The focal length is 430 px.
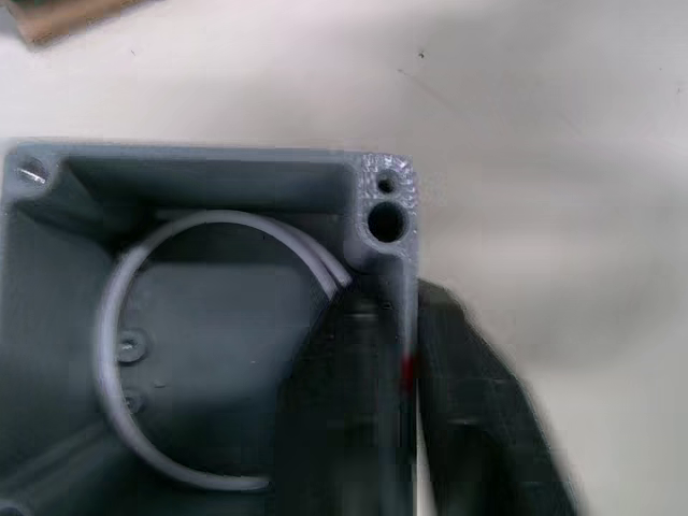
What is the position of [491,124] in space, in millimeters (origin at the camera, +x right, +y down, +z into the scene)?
(44, -41, 129)

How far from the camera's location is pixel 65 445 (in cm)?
8.4

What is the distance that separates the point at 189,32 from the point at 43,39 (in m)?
0.043

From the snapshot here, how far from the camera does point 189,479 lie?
97mm

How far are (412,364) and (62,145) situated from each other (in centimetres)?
7.0

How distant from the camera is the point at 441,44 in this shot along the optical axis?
0.131m

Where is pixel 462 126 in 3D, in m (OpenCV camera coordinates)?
(0.035, -0.040, 0.128)

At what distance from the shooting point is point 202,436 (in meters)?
0.102

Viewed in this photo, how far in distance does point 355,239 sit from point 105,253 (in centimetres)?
6.1

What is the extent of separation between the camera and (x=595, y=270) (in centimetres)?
12.3

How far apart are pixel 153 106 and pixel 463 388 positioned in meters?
0.117

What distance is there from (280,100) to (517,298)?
90 mm

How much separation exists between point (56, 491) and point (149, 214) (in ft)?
0.191

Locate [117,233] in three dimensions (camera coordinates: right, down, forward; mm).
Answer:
(-53, -6, 98)

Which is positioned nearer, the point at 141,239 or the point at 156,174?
the point at 156,174

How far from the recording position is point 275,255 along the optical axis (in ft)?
0.343

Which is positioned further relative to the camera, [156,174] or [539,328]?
[539,328]

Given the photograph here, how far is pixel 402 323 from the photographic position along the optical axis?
7.4cm

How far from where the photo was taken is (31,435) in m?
0.077

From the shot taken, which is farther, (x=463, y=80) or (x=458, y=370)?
(x=463, y=80)

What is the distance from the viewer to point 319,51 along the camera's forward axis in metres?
0.129
